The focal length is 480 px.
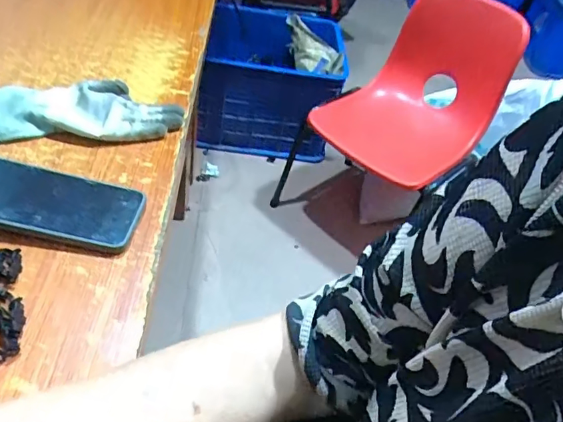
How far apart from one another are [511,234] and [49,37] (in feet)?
2.213

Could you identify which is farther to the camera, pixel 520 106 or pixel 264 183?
pixel 264 183

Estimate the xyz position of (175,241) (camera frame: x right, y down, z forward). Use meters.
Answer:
(-0.298, 0.087, 1.335)

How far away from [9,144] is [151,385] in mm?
342

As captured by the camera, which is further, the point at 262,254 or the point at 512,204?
the point at 262,254

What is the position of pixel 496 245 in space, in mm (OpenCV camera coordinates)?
(100, 16, 227)

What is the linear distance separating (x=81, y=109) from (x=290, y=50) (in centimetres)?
139.0

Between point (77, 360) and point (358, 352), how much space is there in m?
0.204

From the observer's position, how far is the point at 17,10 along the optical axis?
699mm

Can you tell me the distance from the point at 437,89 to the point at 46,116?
4.426 feet

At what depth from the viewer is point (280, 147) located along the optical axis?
5.395 ft

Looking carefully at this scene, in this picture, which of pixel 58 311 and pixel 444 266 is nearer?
pixel 444 266

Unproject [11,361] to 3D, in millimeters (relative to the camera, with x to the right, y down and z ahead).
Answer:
(-193, 107, 335)

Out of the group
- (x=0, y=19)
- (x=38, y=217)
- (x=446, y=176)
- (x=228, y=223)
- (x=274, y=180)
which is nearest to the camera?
(x=38, y=217)

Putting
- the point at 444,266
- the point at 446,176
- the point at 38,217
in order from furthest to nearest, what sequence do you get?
the point at 446,176, the point at 38,217, the point at 444,266

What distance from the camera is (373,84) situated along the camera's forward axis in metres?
1.384

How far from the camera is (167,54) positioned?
0.712 m

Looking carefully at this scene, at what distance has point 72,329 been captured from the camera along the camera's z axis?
0.364 meters

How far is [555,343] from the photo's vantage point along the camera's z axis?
19.7 centimetres

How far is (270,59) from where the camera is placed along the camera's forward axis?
1.963 metres

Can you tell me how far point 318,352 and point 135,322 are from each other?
152 mm

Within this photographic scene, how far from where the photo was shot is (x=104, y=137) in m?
0.524

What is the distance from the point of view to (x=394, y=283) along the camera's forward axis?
0.891 feet
